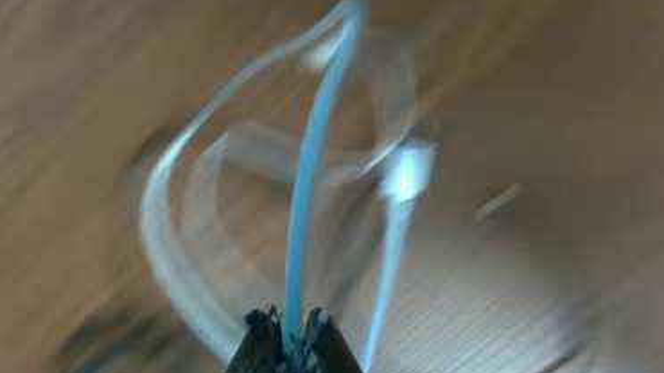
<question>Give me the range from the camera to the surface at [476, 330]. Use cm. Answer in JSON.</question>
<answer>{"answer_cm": 41.1}</answer>
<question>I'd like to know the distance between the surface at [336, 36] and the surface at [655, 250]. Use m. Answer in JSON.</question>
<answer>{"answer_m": 0.259}</answer>
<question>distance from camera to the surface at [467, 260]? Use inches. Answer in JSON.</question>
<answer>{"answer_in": 16.2}</answer>
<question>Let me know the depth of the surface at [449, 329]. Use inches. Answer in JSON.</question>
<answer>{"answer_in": 16.2}</answer>
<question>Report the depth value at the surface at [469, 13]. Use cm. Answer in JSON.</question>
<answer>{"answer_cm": 41.7}</answer>
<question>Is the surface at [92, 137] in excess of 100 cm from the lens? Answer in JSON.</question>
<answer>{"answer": false}</answer>
